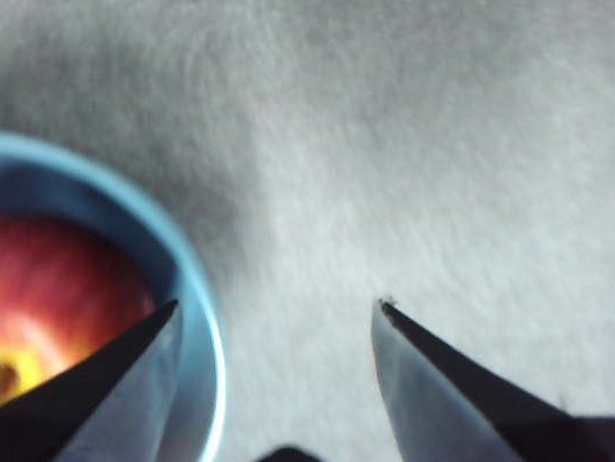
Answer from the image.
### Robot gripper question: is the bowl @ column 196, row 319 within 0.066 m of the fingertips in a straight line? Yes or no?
yes

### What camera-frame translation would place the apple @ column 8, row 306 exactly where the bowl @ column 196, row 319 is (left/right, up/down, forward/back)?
right by 0.039 m / down by 0.010 m / forward by 0.033 m

